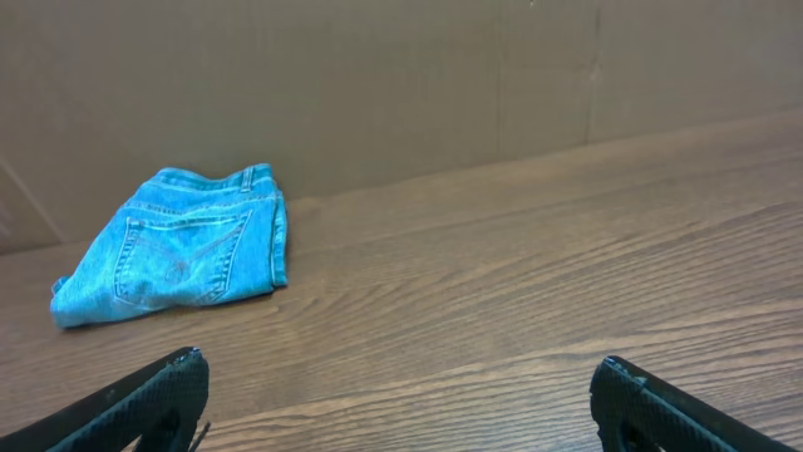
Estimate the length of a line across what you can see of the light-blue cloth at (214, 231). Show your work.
Physical size ~ 21.6 cm
Edges: (87, 253), (286, 220)
Size in pixels = sqrt((286 - 87)**2 + (253 - 220)**2) = 202 px
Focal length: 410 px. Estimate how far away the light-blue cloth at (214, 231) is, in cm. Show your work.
Distance = focal length * physical size / size in pixels = 410 * 21.6 / 202 = 43.8 cm
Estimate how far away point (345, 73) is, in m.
0.54
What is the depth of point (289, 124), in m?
0.56
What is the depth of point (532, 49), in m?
0.56
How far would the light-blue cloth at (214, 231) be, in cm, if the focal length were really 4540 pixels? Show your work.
Distance = focal length * physical size / size in pixels = 4540 * 21.6 / 202 = 485.5 cm
